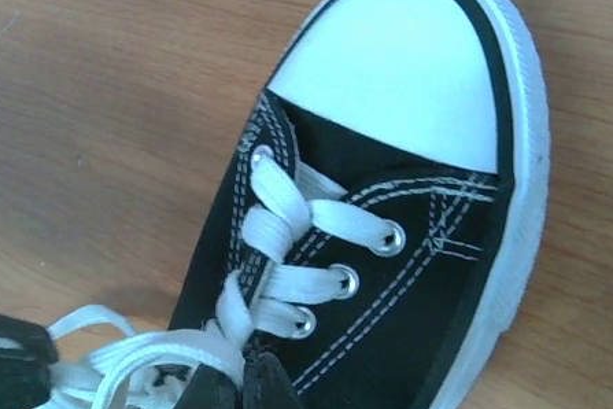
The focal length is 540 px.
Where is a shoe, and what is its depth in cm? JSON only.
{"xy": [370, 239], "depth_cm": 13.7}
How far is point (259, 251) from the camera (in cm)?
14.0
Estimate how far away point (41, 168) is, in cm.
25.7
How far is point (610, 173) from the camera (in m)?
0.14
